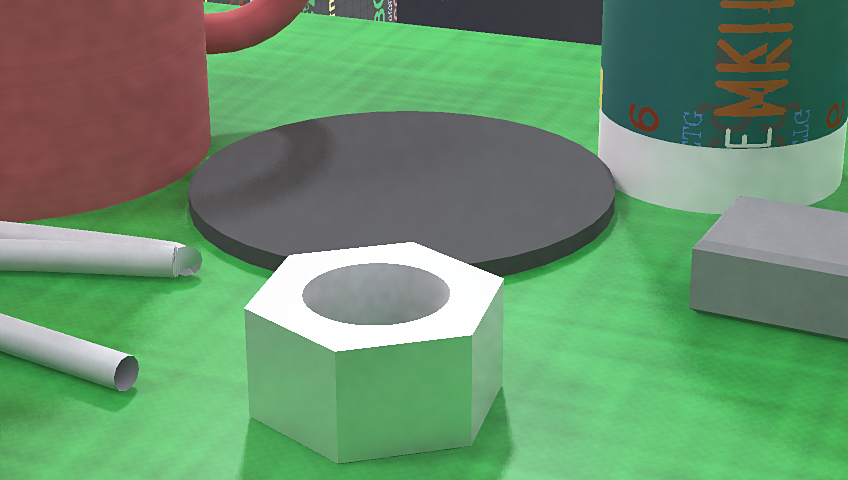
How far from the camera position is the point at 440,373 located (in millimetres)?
285

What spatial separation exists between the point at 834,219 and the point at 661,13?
0.197 feet

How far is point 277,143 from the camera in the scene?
1.352 feet

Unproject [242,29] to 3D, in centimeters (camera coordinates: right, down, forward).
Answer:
(-4.4, -5.1, 43.0)

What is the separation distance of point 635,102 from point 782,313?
7.3 centimetres

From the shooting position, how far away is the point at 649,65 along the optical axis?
1.238 ft

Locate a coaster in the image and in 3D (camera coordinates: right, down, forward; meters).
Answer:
(404,190), at (-0.004, -0.011, 0.385)

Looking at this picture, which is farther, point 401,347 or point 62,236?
point 62,236

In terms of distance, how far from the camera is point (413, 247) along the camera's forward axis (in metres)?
0.316

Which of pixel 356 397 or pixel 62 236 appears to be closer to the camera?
pixel 356 397

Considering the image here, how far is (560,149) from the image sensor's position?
40.8 centimetres

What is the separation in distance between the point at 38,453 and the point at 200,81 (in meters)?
0.137

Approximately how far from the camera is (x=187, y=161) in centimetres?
40.5

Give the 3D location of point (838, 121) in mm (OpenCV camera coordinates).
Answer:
(89, -26, 386)

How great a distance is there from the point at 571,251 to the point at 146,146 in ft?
0.318

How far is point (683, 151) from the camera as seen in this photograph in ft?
1.245

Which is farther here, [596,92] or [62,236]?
[596,92]

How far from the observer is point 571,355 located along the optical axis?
12.68 inches
